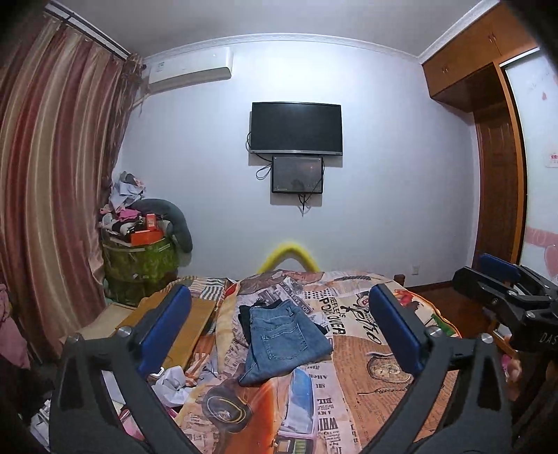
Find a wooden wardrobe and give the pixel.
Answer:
(495,175)

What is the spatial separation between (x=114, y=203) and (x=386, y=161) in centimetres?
231.2

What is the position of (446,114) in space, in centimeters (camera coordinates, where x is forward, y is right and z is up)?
(153.4, 180.6, 119.5)

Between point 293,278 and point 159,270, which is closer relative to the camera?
point 293,278

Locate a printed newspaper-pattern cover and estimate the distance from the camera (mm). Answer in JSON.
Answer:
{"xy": [366, 356], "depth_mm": 471}

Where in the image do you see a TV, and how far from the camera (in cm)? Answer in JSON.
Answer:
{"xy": [296, 127], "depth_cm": 153.9}

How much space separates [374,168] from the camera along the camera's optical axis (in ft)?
5.38

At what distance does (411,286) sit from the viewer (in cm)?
180.4

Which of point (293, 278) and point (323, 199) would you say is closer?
point (293, 278)

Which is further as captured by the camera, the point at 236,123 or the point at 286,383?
the point at 236,123

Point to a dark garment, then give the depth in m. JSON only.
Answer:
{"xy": [245, 320], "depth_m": 0.677}

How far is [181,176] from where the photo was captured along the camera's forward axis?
1.65 meters

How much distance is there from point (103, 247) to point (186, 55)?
1.81 m

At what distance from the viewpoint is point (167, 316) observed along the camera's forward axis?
8.7cm

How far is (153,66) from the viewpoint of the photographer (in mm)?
1364

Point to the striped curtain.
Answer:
(52, 192)

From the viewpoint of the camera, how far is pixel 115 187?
147.4cm

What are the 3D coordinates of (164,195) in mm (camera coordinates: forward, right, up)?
(1671, -1001, 263)

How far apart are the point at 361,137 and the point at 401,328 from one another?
183.0cm

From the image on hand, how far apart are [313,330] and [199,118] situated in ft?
5.83

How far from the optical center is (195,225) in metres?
1.71

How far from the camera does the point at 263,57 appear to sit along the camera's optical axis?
58.88 inches
